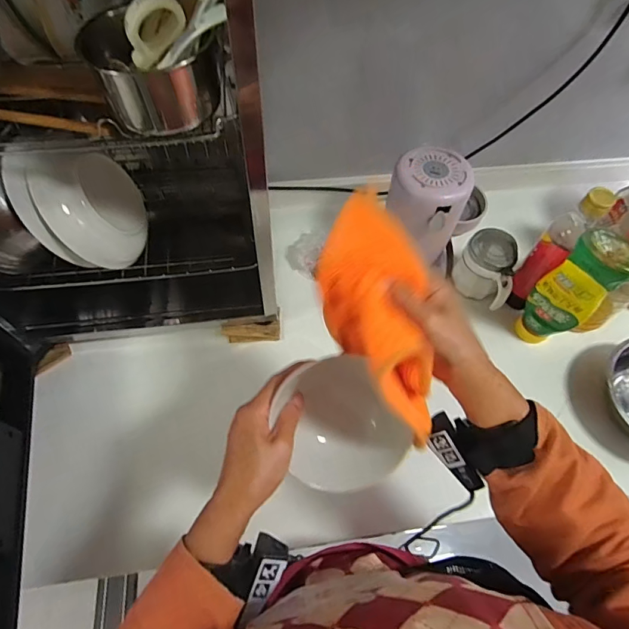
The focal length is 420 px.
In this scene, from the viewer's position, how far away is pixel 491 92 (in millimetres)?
780

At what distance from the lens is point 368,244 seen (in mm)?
347

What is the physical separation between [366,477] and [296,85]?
24.63 inches

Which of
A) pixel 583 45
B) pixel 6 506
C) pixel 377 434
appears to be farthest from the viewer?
pixel 583 45

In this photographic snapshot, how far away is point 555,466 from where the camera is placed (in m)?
0.33

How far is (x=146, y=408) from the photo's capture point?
24.39 inches

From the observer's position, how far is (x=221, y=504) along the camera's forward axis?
1.102 feet

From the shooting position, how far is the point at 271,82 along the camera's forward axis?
694 mm

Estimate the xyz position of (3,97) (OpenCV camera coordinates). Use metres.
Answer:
(-0.295, -0.206, 0.400)

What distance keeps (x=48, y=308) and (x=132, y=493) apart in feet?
1.15

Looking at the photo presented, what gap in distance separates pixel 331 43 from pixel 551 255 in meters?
0.47

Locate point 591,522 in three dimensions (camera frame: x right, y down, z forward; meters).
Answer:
(0.206, 0.155, 0.314)

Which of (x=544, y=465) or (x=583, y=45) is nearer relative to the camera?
(x=544, y=465)

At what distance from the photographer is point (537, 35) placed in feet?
2.23

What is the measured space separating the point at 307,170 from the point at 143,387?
476 mm

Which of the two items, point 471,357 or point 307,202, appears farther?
point 307,202

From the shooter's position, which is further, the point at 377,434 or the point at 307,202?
the point at 307,202

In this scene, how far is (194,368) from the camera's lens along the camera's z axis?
0.66 metres

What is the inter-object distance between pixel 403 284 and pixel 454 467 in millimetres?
175

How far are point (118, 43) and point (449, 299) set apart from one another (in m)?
0.35

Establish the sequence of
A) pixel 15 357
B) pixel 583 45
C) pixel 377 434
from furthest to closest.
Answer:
pixel 583 45
pixel 15 357
pixel 377 434

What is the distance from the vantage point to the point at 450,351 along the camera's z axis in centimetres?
34.4

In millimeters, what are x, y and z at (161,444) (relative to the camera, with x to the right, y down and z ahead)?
(-219, 186, 603)
